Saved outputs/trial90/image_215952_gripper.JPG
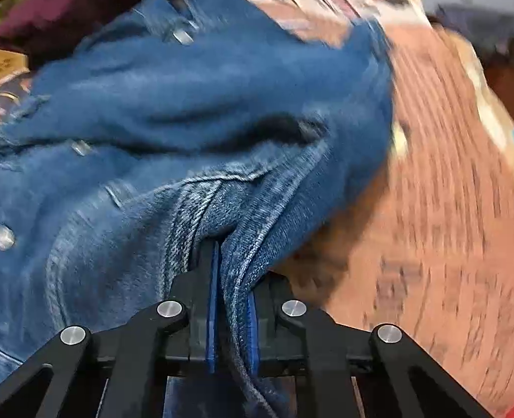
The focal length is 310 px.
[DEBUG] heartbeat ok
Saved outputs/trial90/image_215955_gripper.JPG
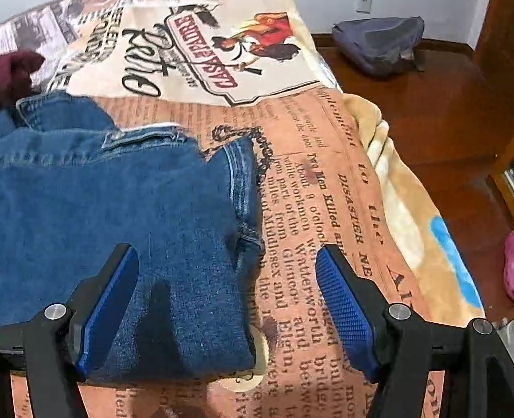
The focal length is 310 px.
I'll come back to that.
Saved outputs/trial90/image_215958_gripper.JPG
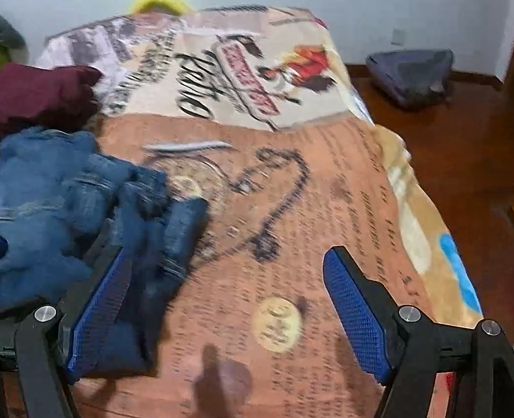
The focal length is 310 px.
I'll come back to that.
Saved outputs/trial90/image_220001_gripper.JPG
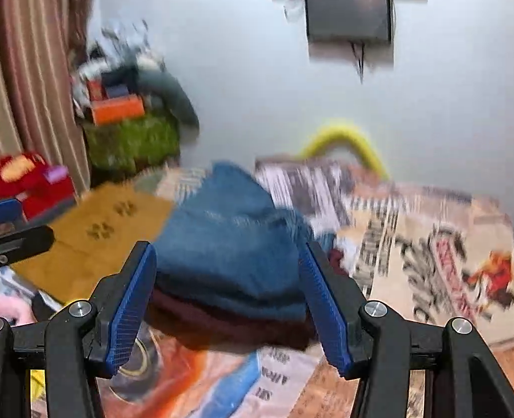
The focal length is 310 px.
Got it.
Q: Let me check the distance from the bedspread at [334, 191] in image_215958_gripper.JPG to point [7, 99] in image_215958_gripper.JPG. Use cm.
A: Straight line: 45 centimeters.
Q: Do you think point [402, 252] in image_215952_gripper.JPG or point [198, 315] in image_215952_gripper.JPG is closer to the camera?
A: Point [198, 315] in image_215952_gripper.JPG is closer to the camera.
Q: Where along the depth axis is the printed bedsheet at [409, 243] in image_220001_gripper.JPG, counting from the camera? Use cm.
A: Around 64 centimeters.
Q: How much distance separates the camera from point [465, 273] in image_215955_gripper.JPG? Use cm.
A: Point [465, 273] in image_215955_gripper.JPG sits about 23 centimeters away.
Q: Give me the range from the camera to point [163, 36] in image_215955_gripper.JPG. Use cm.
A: It's about 50 centimeters away.
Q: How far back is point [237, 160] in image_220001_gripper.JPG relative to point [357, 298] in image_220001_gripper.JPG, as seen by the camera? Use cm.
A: Looks like 169 centimeters.
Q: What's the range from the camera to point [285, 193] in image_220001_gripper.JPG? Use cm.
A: 75 centimeters, roughly.
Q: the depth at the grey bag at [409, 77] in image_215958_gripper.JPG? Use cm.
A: Somewhere near 120 centimeters.
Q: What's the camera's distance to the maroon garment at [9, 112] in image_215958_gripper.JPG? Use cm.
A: Maybe 30 centimeters.
